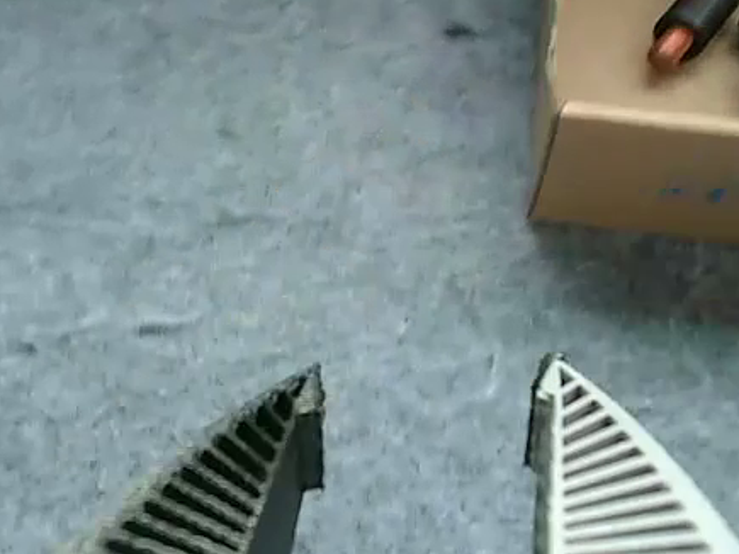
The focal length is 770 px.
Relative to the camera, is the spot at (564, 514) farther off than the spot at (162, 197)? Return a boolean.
False
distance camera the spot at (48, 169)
24.9 centimetres
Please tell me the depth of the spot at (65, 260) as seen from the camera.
23.1 centimetres
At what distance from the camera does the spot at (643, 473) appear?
10.0 centimetres
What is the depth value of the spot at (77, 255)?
23.2 centimetres
